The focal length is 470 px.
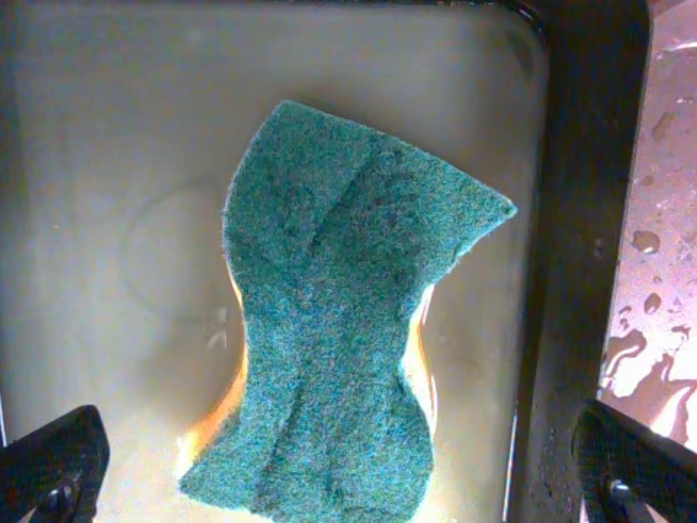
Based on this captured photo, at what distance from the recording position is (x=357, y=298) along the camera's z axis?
0.417ft

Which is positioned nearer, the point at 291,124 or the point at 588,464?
the point at 588,464

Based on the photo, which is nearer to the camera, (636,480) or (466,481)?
(636,480)

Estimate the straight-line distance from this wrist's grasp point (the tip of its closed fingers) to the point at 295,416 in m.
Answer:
0.041

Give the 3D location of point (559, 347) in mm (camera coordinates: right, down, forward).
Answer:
(64, 26, 144)

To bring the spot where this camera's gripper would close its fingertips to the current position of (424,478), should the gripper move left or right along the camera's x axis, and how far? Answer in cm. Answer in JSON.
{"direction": "right", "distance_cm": 2.4}

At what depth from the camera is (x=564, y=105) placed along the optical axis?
0.445ft

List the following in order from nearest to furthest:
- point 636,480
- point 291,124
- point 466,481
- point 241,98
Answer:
point 636,480
point 291,124
point 241,98
point 466,481

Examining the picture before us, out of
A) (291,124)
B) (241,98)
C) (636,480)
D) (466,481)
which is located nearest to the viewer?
(636,480)

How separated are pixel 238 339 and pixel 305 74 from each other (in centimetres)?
8.6

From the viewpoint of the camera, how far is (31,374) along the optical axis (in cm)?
15.5

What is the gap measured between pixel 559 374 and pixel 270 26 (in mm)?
136

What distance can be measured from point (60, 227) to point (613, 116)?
0.530 feet

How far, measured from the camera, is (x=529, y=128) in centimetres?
14.6

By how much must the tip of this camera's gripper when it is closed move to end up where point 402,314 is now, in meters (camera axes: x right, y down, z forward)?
(0.017, -0.020, 0.033)

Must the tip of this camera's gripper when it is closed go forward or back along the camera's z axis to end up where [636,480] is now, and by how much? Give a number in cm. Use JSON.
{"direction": "back", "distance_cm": 1.9}

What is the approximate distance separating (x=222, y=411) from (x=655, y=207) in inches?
6.00

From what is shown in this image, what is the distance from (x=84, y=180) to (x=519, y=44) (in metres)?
0.139

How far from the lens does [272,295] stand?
127 mm

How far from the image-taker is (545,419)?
15.1 cm

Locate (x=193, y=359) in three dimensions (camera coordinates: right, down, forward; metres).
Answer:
(-0.052, 0.033, 0.157)

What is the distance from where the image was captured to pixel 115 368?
6.17 inches

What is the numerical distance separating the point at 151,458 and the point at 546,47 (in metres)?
0.185

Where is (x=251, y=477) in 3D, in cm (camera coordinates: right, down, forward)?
(-2.8, 6.2, 13.5)

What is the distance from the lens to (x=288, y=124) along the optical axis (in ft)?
0.398

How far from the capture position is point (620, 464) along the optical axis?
80 millimetres
